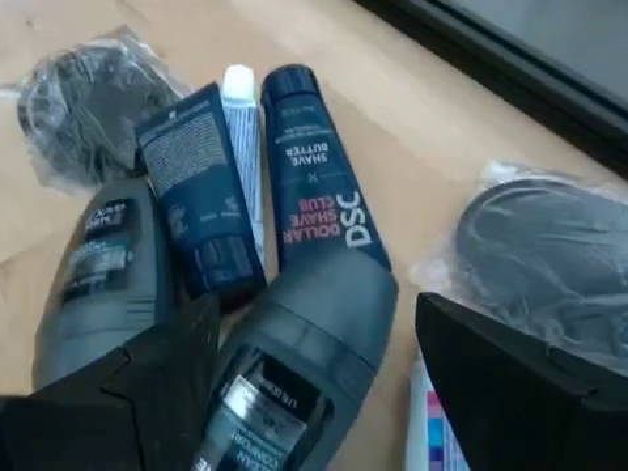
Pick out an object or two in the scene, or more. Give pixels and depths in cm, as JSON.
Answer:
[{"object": "grey bottle", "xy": [300, 353], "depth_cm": 11.9}, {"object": "thin white tube", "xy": [241, 124], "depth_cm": 19.2}, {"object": "dark blue box", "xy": [198, 190], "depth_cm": 15.9}, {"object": "dark blue tube", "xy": [306, 162], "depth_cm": 18.3}]

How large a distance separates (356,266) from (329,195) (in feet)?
0.17

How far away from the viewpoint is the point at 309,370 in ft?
0.38

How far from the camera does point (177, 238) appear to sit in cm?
15.2

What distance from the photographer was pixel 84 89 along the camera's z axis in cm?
19.7

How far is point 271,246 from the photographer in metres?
0.18

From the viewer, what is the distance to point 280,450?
0.11 metres

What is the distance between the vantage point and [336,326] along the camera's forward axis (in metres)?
0.12

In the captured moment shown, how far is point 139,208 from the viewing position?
0.16 metres

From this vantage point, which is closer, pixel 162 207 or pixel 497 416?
pixel 497 416

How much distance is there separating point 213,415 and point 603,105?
22.0 centimetres

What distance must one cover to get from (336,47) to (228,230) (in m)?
0.16

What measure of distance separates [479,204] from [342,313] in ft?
0.32

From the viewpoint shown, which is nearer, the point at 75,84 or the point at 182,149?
the point at 182,149

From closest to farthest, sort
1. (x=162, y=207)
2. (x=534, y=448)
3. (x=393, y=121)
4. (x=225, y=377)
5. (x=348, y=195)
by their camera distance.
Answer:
(x=534, y=448) → (x=225, y=377) → (x=162, y=207) → (x=348, y=195) → (x=393, y=121)

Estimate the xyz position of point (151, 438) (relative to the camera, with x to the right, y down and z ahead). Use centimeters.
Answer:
(-2.5, 3.1, 6.2)

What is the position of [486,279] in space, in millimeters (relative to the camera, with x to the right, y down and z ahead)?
(67, 17, 173)

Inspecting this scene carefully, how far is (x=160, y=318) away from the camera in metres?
0.12
